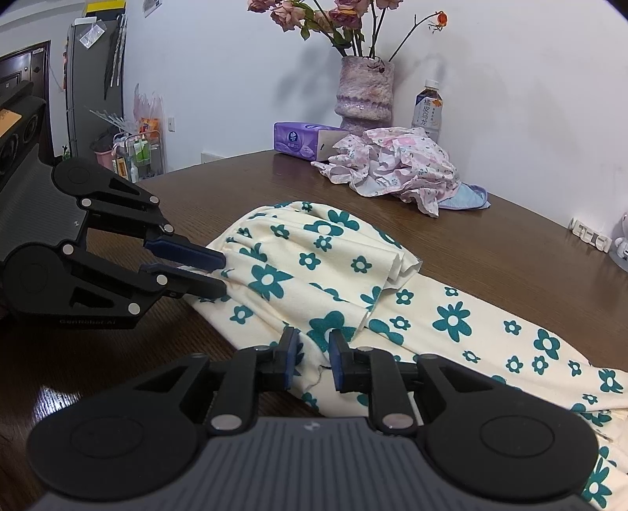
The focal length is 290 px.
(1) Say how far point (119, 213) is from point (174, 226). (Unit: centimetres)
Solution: 14.8
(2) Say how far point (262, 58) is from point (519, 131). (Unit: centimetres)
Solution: 84.9
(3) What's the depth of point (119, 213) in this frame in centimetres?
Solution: 16.1
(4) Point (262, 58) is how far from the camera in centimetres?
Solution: 83.8
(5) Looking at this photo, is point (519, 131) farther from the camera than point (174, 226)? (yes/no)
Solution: Yes
